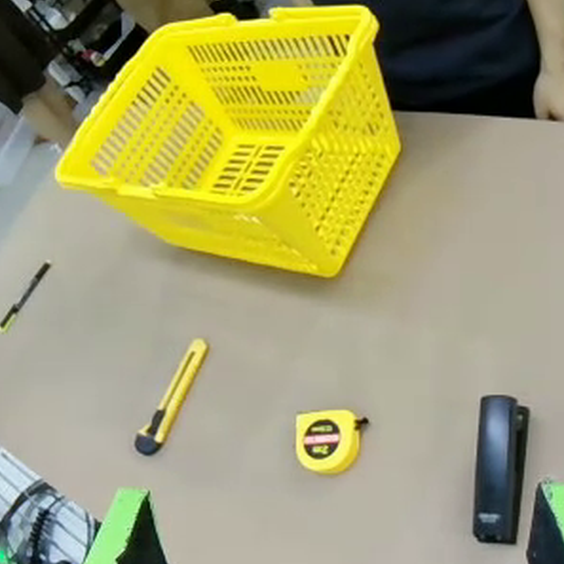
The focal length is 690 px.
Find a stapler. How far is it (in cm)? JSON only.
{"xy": [500, 470], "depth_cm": 51.4}
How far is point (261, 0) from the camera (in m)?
2.871
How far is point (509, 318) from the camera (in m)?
0.629
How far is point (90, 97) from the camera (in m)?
3.041
